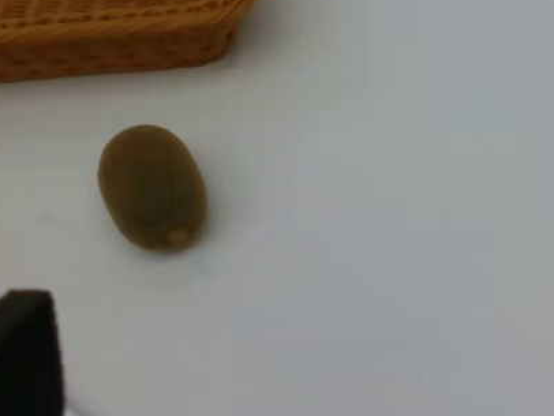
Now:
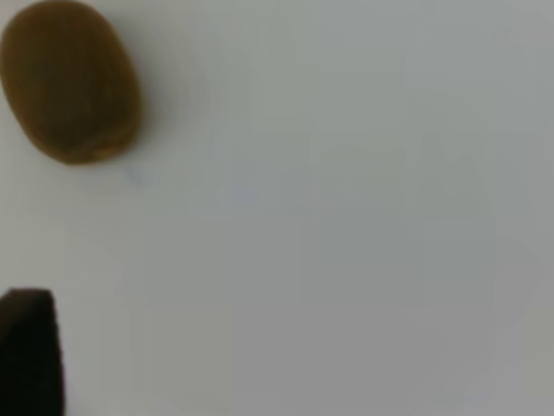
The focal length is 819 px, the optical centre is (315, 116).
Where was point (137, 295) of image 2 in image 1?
[200, 355]
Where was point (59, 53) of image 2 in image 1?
[146, 155]
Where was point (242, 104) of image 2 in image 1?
[292, 206]
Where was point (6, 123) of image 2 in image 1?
[97, 228]
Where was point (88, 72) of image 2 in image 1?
[167, 168]
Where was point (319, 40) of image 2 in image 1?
[356, 158]
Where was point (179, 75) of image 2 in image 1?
[240, 188]
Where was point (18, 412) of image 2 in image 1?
on the gripper
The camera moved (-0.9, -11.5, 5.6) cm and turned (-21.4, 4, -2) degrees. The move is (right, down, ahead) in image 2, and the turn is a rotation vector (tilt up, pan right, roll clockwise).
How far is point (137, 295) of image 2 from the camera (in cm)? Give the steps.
Match in image 1: (200, 355)
Lens distortion: small
With the camera's turn undone = (200, 355) rotated by (21.4, -4, 2) degrees = (143, 38)
Shift in y = 38 − 295 = -257 px
Pixels from centre = 38 − 116 = -78 px
Depth = (focal length × move down − pixels from centre × move ahead) / shift = (819 × (-11.5) − (-78) × 5.6) / (-257) = (-9418.5 − (-436.8)) / (-257) = -8981.7 / (-257) = 34.9 cm
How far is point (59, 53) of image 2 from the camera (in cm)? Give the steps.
Match in image 1: (146, 155)
Lens distortion: small
With the camera's turn undone = (146, 155) rotated by (21.4, -4, 2) degrees = (78, -171)
Shift in y = -171 − 53 = -224 px
Pixels from centre = -171 − 116 = -287 px
Depth = (focal length × move down − pixels from centre × move ahead) / shift = (819 × (-11.5) − (-287) × 5.6) / (-224) = (-9418.5 − (-1607.2)) / (-224) = -7811.3 / (-224) = 34.9 cm
